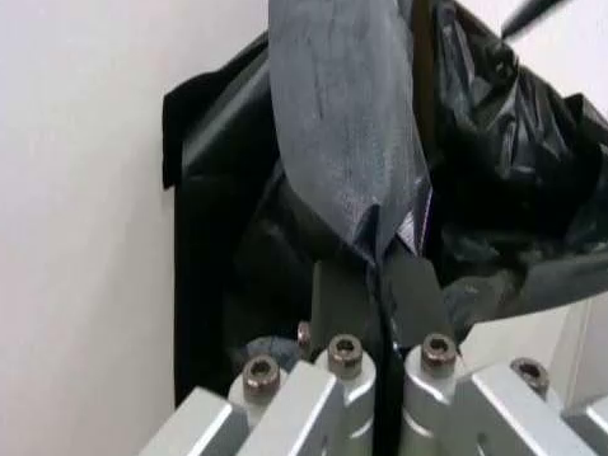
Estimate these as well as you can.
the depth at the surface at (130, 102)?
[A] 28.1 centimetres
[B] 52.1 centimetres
[A] 28.1 centimetres
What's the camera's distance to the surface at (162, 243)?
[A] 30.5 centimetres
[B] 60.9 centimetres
[A] 30.5 centimetres
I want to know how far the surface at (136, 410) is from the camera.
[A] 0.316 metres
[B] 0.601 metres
[A] 0.316 metres
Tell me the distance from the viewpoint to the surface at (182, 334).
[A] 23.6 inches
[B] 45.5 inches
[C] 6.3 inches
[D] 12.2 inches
[D] 12.2 inches
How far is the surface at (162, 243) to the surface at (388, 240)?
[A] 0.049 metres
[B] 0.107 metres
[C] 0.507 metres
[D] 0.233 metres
[D] 0.233 metres
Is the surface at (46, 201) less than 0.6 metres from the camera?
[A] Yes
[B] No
[A] Yes
